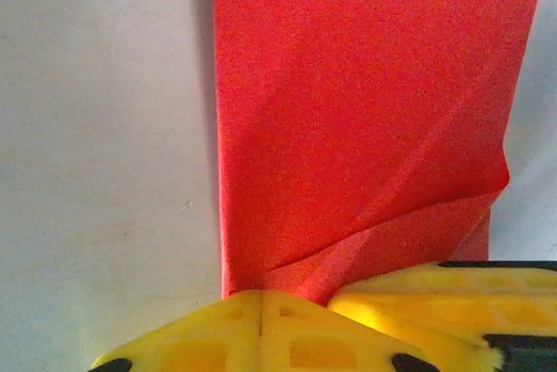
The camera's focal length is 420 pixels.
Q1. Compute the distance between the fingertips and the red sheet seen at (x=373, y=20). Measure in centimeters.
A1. 6.6

